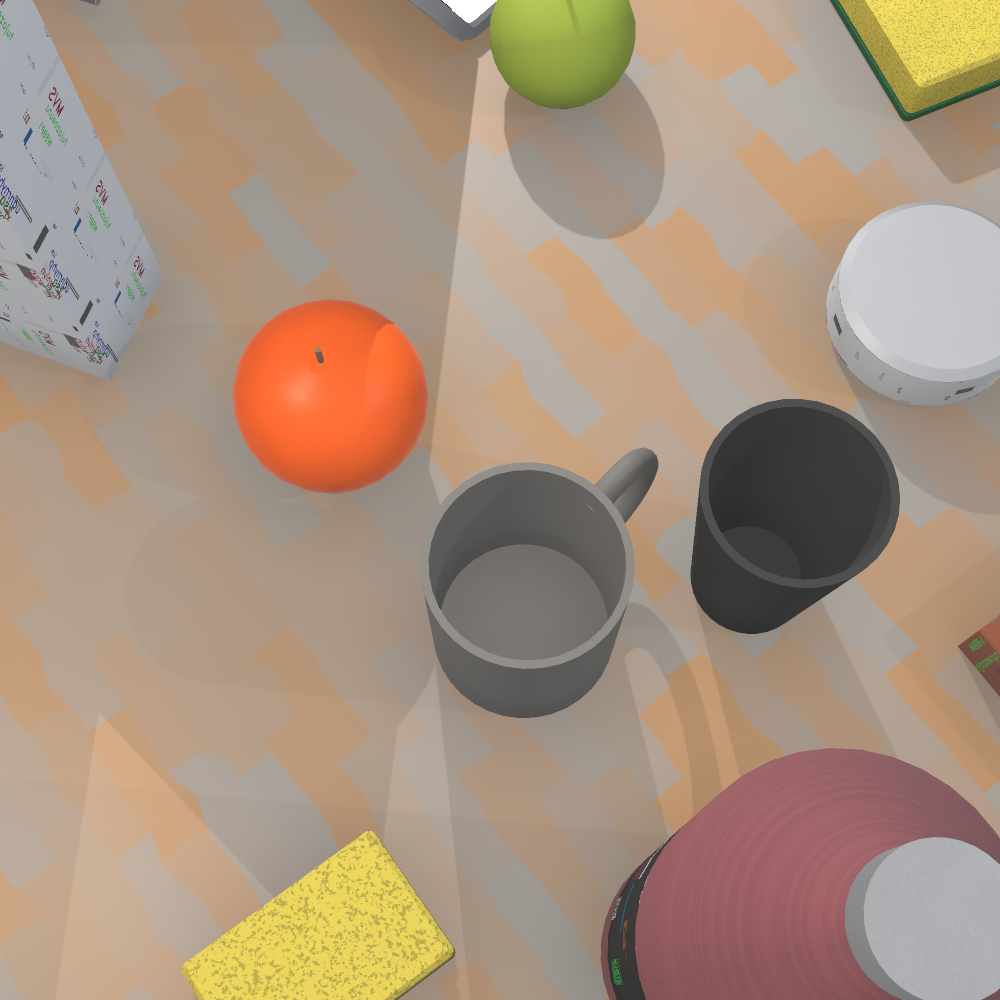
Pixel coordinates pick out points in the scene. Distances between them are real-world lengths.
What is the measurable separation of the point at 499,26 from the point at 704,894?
17.14 inches

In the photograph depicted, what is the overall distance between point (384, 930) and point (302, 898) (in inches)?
1.30

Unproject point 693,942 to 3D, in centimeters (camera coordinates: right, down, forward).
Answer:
(4.4, 10.1, 33.5)

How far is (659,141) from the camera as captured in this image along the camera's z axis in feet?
2.234

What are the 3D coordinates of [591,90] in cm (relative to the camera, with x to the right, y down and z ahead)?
(4.1, -18.3, 65.3)

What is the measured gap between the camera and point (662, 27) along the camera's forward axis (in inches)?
27.58

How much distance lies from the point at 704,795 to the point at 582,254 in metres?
0.246

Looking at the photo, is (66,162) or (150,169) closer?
(66,162)

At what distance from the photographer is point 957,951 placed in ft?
0.884

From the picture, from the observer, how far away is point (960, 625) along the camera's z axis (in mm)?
608

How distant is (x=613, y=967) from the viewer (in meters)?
0.505

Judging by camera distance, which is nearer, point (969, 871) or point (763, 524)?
point (969, 871)

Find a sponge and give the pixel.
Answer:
(328, 937)

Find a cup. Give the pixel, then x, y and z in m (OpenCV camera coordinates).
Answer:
[788, 512], at (0.117, 0.005, 0.594)

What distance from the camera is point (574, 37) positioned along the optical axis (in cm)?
63.4

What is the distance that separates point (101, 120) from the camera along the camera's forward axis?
0.685 m

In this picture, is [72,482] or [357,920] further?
[72,482]

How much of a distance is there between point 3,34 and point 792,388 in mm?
350

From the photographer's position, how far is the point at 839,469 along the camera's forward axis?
542 millimetres
